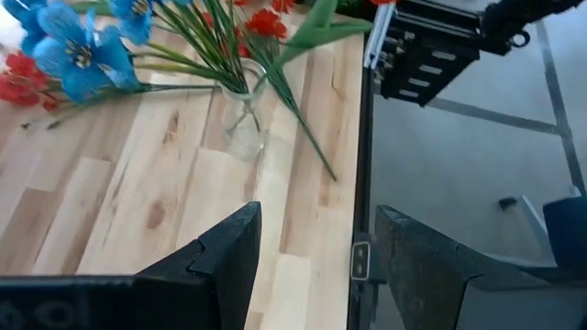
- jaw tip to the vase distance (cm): 32.1
